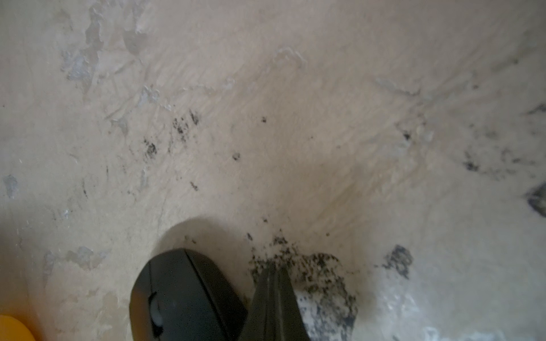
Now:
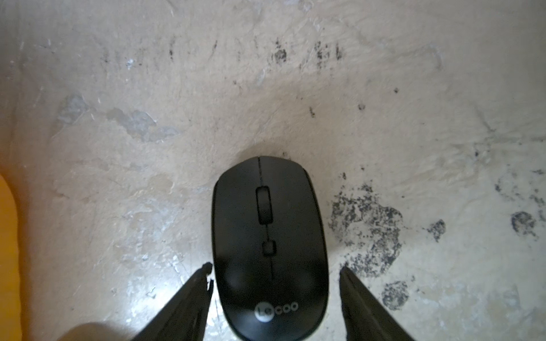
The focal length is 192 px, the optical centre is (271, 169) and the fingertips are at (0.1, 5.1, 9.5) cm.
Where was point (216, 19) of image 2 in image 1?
[101, 149]
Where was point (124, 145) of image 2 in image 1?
[81, 278]
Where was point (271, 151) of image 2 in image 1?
[175, 240]
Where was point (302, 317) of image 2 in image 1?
out of view
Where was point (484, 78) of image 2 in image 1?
[367, 39]
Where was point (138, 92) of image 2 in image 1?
[76, 232]
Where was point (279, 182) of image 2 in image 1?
[165, 282]
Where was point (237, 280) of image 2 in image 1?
out of view
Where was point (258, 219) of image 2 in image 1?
[152, 332]
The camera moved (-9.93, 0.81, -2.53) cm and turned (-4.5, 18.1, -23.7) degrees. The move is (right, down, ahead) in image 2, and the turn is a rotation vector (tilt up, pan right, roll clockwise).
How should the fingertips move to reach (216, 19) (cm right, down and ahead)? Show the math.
Match in image 1: (101, 149)
Lens distortion: small
Corrected for the turn = (101, 149) rotated by (4.5, -18.1, 23.7) degrees = (-21, 4)
Disparity in x = -21 - 216 = -237 px
Pixels from centre = -21 - 271 = -292 px
Depth = (focal length · move right - pixels from centre · move ahead) / disparity = (192 · (-9.93) - (-292) · (-2.53)) / (-237) = (-1906.56 - 738.76) / (-237) = -2645.32 / (-237) = 11.2 cm
Right of the camera ≈ -3.2 cm
Down from the camera ≈ -8.2 cm
Offset = (right, down, depth) - fingertips = (-3.2, -8.2, 11.2) - (0.1, 5.1, 9.5) = (-3.3, -13.3, 1.7) cm
Between the fingers? no
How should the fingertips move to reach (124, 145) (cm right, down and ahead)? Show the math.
Match in image 1: (81, 278)
Lens distortion: small
Corrected for the turn = (81, 278) rotated by (4.5, -18.1, 23.7) degrees = (-141, 169)
Disparity in x = -141 - 124 = -265 px
Pixels from centre = -141 - 271 = -412 px
Depth = (focal length · move right - pixels from centre · move ahead) / disparity = (192 · (-9.93) - (-412) · (-2.53)) / (-265) = (-1906.56 - 1042.36) / (-265) = -2948.92 / (-265) = 11.1 cm
Right of the camera = (x - centre x) · depth / focal length = (124 - 271) · 11.1 / 192 = -8.5 cm
Down from the camera = (y - centre y) · depth / focal length = (145 - 169) · 11.1 / 192 = -1.4 cm
Offset = (right, down, depth) - fingertips = (-8.5, -1.4, 11.1) - (0.1, 5.1, 9.5) = (-8.6, -6.5, 1.6) cm
Between the fingers? no
